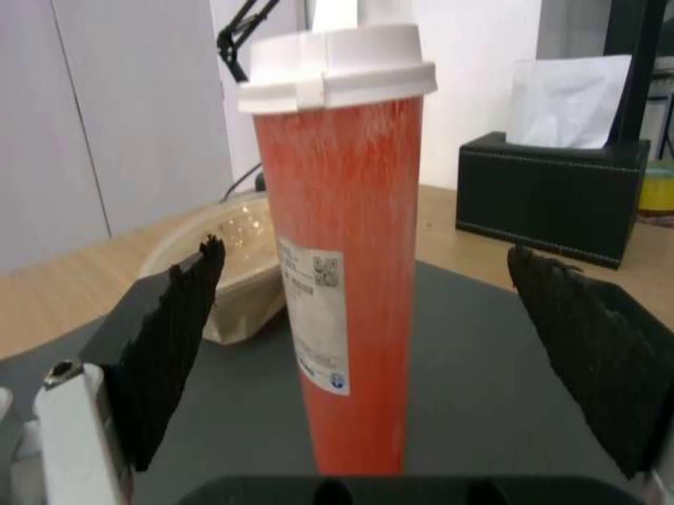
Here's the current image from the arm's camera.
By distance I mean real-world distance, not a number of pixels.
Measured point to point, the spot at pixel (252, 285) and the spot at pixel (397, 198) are 171 millimetres apart.
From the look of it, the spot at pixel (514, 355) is 292 millimetres from the camera.
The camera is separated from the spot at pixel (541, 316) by 106 millimetres.
